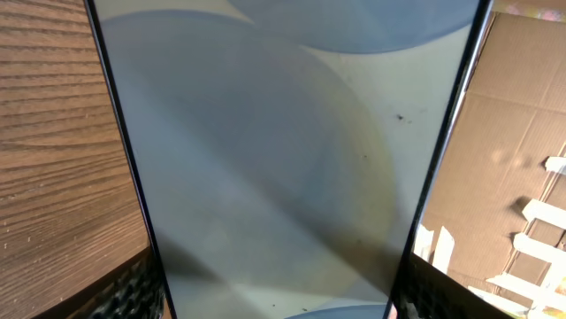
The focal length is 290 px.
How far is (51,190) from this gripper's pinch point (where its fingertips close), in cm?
18.0

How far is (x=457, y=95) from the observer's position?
0.061 m

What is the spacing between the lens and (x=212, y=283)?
89 mm

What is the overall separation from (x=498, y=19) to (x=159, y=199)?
981 millimetres

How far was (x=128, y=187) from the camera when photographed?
25.7 cm

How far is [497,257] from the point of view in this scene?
87.3 centimetres

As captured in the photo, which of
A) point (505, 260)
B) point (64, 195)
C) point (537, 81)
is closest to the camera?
point (64, 195)

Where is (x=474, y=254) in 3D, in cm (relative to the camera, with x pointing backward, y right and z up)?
(-89.1, 59.6, -29.6)

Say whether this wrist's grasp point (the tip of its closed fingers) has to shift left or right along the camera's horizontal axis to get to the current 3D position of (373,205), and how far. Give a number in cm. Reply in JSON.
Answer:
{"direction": "right", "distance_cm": 2.4}

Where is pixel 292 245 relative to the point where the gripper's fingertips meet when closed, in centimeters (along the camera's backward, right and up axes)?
(1.5, 0.3, 1.0)

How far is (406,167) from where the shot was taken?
0.069 m

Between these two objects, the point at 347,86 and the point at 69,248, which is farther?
the point at 69,248

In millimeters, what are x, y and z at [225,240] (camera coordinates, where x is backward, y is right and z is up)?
(-81, -17, -23)

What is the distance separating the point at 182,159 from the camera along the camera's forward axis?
0.069 m

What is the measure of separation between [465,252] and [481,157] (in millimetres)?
308

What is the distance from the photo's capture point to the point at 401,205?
0.242 feet

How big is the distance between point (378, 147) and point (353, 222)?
22 millimetres

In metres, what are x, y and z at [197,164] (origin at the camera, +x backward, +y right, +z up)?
(-0.070, -0.021, -0.001)

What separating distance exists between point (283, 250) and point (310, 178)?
0.080 feet

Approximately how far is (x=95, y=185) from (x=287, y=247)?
0.205 metres

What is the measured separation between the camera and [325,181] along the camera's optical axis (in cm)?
7.1

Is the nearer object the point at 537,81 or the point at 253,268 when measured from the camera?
the point at 253,268

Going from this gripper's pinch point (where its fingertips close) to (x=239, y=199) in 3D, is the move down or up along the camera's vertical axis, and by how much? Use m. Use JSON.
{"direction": "up", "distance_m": 0.023}

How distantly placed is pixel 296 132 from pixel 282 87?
11 millimetres

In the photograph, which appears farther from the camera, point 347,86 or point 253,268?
point 253,268

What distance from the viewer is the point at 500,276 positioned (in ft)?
2.896

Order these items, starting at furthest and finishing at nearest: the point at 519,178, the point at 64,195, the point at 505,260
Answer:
the point at 505,260
the point at 519,178
the point at 64,195
